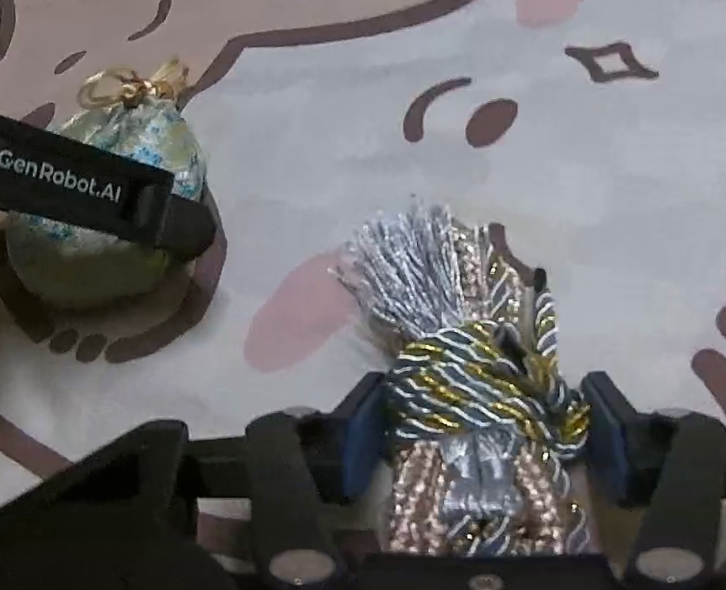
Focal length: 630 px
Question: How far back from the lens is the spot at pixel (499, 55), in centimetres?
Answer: 22.9 centimetres

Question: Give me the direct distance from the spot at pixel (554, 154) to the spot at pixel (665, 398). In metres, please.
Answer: 0.091 metres

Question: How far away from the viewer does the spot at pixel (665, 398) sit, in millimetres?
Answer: 152 millimetres

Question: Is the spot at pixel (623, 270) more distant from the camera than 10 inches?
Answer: no

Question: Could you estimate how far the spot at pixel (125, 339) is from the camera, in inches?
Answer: 8.0 inches

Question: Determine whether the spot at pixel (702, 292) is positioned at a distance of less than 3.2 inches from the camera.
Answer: no

